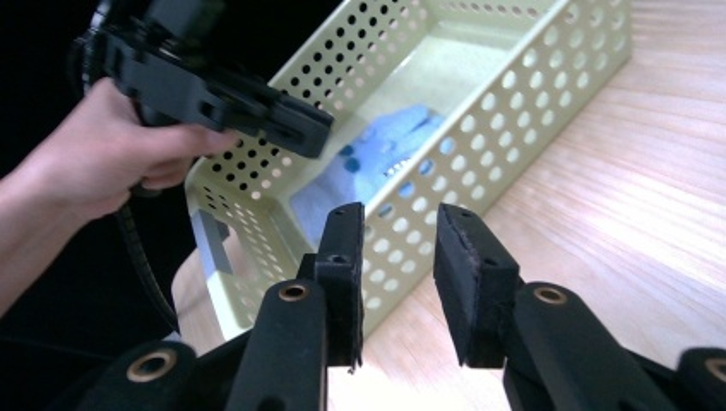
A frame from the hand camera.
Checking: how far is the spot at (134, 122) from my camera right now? I'd say 9 inches.
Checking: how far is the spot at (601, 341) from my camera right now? I'd say 2 inches.
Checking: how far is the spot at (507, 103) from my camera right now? I'd say 8 inches.
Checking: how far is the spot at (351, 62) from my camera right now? I'd say 14 inches.
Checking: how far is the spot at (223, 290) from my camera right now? I'd say 8 inches.
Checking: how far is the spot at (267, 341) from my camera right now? I'd say 2 inches.
